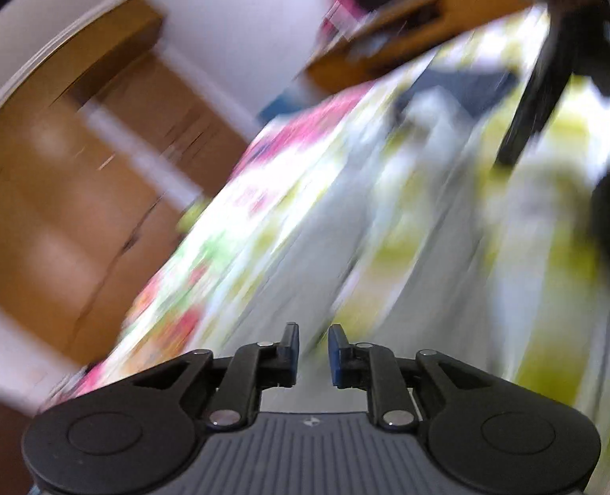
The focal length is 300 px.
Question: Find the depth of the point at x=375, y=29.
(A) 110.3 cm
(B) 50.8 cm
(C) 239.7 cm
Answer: (A) 110.3 cm

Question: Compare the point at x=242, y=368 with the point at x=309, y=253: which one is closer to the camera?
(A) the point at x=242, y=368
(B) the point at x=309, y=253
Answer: (A) the point at x=242, y=368

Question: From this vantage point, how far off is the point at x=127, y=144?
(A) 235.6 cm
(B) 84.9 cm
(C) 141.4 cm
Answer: (A) 235.6 cm

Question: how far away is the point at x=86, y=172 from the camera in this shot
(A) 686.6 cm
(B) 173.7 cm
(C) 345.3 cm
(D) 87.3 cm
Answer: (B) 173.7 cm

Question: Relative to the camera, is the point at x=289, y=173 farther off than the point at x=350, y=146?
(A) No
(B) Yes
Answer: (B) Yes

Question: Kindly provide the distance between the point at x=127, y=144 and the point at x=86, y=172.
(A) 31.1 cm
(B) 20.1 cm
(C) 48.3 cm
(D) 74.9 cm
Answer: (D) 74.9 cm

